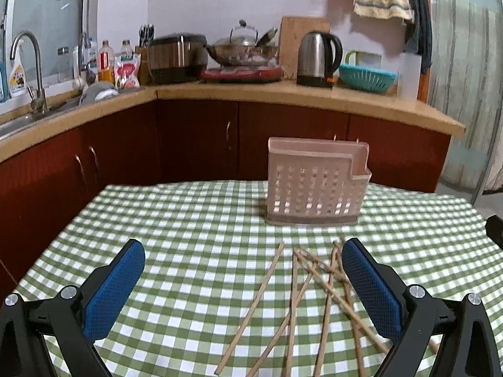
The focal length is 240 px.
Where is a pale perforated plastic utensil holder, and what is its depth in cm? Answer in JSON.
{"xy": [318, 180], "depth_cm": 38.0}
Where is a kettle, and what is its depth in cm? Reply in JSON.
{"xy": [318, 67], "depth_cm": 80.9}
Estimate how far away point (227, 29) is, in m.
1.196
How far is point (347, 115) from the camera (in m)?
0.662
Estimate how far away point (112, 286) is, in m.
0.078
